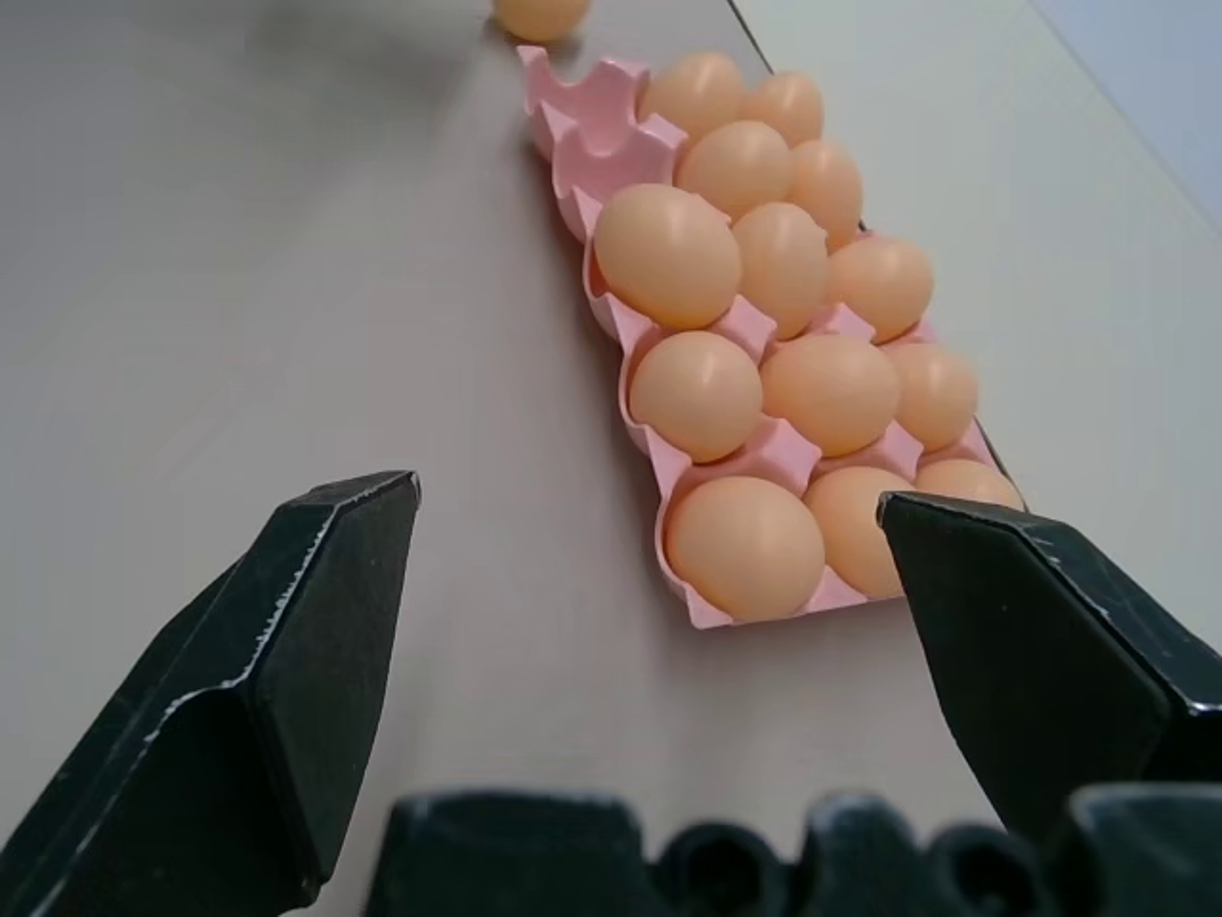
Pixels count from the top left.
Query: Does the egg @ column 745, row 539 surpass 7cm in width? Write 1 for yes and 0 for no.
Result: 0
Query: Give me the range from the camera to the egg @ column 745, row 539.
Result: 19.7cm
